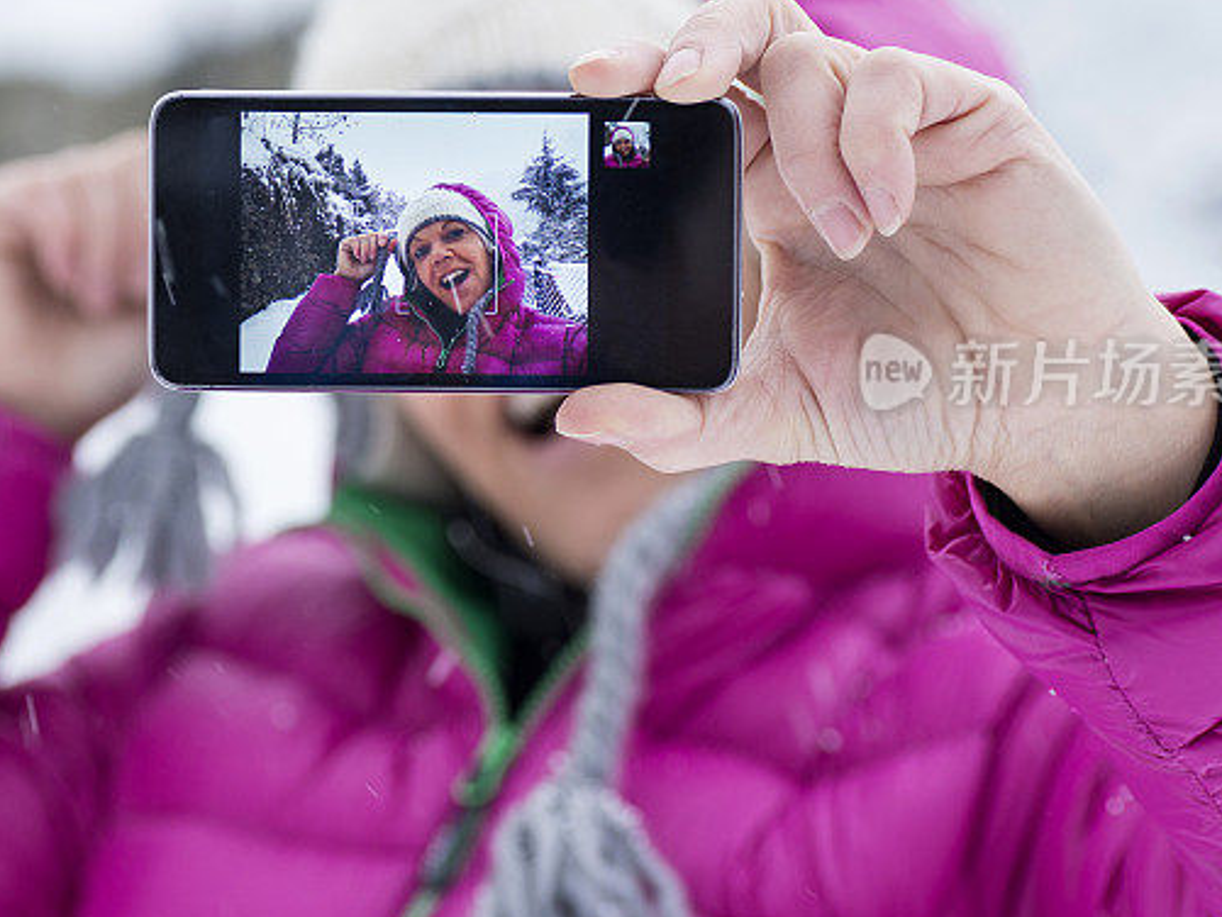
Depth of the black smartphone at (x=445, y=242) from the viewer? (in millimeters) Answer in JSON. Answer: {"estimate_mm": 467}
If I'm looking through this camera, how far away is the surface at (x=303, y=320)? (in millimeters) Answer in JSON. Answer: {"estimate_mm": 472}
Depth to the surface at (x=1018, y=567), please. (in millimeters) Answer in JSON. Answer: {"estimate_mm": 431}
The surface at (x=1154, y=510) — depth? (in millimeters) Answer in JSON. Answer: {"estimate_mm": 425}
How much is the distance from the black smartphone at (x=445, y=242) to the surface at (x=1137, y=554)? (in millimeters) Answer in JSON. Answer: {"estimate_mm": 184}
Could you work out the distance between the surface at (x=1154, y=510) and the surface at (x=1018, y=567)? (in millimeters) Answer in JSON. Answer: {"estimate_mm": 34}
